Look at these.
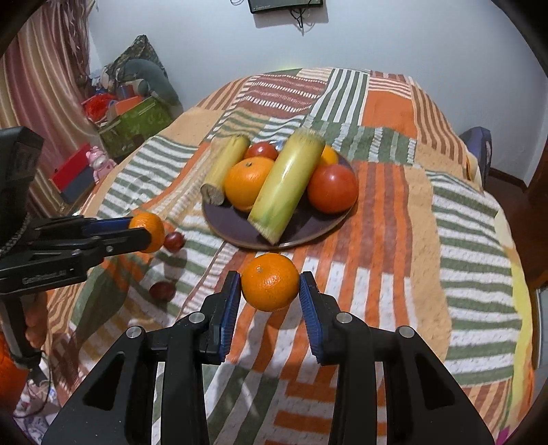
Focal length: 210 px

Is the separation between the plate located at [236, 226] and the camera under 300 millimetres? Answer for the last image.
yes
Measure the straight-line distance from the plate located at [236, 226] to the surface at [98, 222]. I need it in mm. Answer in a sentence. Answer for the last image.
The real-world distance between the plate located at [236, 226] and the surface at [98, 222] is approximately 147 millimetres.
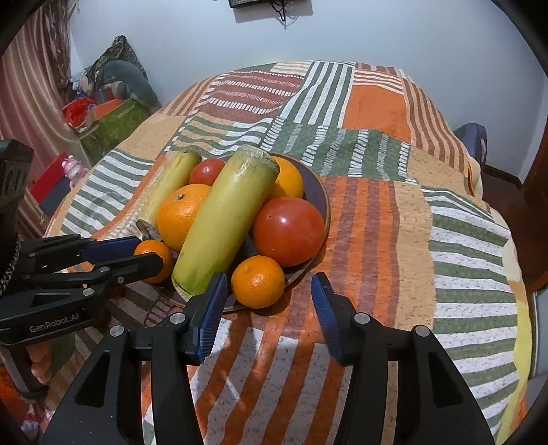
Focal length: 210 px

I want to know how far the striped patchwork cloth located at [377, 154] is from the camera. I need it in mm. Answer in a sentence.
Measured from the camera, the striped patchwork cloth located at [377, 154] is 258 millimetres away.
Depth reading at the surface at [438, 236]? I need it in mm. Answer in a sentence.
The estimated depth of the surface at [438, 236] from the camera is 144 millimetres.
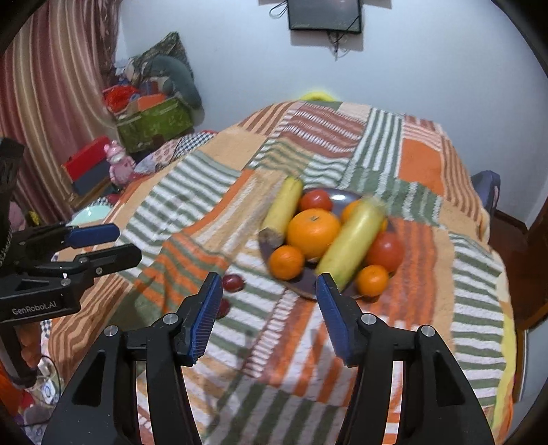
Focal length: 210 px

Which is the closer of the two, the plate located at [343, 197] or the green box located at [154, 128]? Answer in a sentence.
Looking at the plate located at [343, 197] and the green box located at [154, 128], what sits nearer the lens is the plate.
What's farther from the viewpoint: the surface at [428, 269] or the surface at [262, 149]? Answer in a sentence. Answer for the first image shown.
Checking the surface at [428, 269] against the surface at [262, 149], the farther from the camera turns out to be the surface at [262, 149].
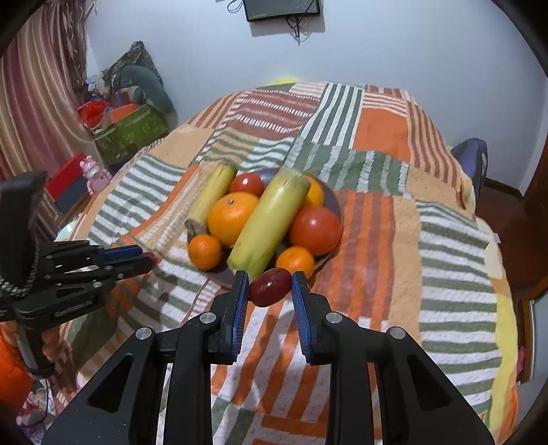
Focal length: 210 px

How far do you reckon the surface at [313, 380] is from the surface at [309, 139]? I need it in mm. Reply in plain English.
Straight-line distance, the surface at [313, 380] to the surface at [309, 139]: 376 millimetres.
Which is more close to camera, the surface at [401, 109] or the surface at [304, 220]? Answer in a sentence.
Between the surface at [401, 109] and the surface at [304, 220], the lens is nearest to the surface at [304, 220].
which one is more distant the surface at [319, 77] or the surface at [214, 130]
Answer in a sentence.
In this photo, of the surface at [319, 77] and the surface at [214, 130], the more distant one is the surface at [319, 77].
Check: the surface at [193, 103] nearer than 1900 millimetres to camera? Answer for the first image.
yes
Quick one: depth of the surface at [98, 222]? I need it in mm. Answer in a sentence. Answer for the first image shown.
The surface at [98, 222] has a depth from the camera of 148 millimetres.
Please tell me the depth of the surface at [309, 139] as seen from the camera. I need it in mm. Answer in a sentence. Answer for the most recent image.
The surface at [309, 139] lies at roughly 371 millimetres from the camera.
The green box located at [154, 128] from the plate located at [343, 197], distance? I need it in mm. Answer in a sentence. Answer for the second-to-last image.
The vector from the green box located at [154, 128] to the plate located at [343, 197] has a length of 1345 millimetres.
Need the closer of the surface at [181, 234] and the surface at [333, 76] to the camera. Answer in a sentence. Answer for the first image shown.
Comparing the surface at [181, 234] and the surface at [333, 76], the smaller distance from the camera belongs to the surface at [181, 234].
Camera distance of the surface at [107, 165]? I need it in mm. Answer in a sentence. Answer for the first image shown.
The z-distance from the camera to the surface at [107, 165] is 730 millimetres.
